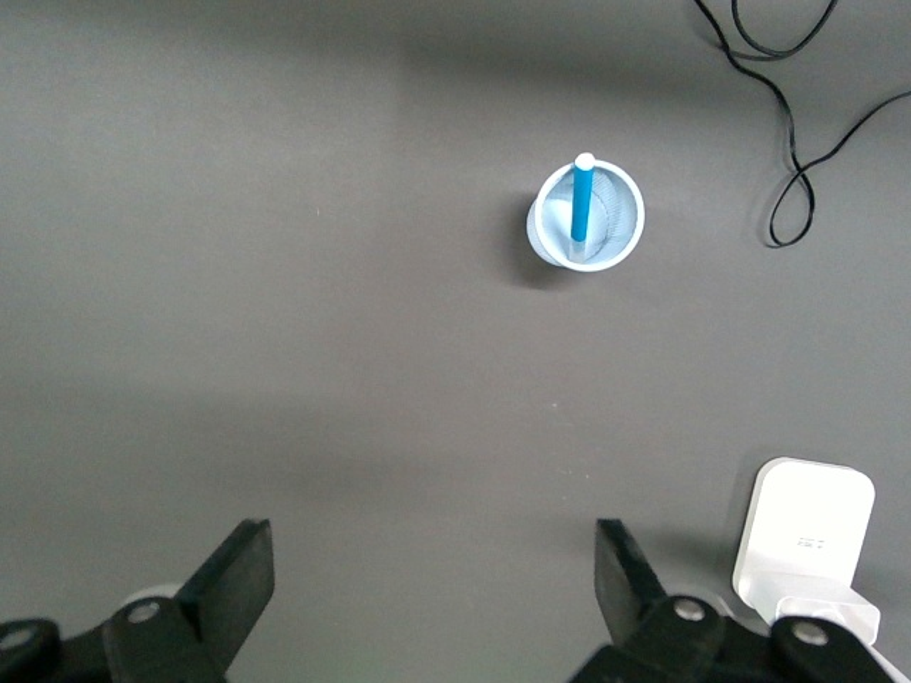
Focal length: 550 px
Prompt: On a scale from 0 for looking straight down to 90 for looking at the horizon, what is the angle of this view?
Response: 8°.

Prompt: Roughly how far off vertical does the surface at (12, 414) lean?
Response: 90°.

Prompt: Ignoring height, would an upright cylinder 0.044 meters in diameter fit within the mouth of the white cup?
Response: Yes.

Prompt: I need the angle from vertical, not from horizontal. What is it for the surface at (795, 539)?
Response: 89°.

